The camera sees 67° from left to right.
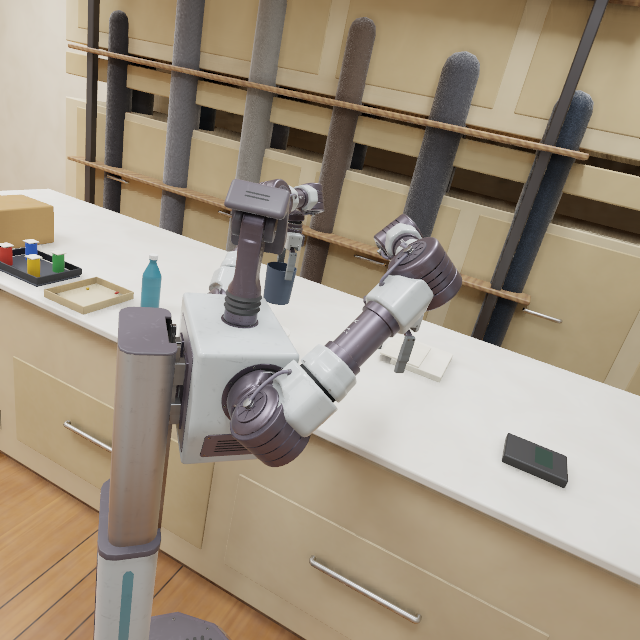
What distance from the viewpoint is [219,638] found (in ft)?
4.80

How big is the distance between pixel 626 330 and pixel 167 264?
2.49m

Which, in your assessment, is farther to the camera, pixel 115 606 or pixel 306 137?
pixel 306 137

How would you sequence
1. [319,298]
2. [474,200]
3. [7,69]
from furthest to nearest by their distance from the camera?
[7,69] > [474,200] > [319,298]

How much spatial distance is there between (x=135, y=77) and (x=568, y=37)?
2.86 m

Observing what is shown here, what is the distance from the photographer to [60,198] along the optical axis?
307.6 cm

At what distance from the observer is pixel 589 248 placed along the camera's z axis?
2654 millimetres

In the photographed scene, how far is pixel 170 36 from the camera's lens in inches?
132.08

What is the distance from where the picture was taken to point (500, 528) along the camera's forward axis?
1.28 meters

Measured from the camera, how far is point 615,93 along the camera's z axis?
2.42 metres

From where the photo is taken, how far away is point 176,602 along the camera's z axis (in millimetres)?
1796

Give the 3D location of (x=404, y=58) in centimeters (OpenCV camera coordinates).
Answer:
(48.3, -149.5, 277.7)

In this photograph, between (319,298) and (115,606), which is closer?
(115,606)

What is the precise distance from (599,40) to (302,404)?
2.65 meters

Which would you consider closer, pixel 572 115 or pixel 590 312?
pixel 572 115

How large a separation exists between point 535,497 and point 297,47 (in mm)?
2850

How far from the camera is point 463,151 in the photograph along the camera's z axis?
9.145 feet

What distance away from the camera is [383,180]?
3.02 meters

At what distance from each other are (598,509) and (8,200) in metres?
2.56

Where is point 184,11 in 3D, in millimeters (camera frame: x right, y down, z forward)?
(-885, -2014, 3171)

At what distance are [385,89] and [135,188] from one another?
6.946ft

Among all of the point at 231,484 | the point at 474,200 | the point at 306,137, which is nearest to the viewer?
the point at 231,484

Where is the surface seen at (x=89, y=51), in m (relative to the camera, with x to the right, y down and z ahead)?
(-1.660, -1.933, 3.497)
